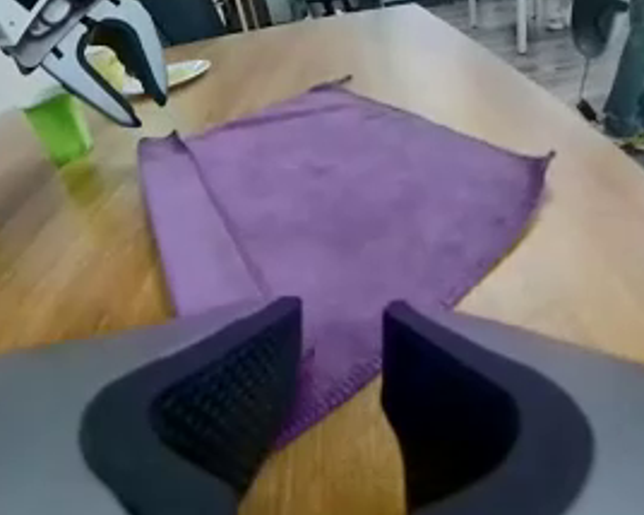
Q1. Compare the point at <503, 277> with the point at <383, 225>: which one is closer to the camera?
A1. That's the point at <503, 277>.

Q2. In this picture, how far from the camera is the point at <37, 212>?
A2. About 29.7 cm.

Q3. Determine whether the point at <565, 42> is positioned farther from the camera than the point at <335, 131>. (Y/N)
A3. Y

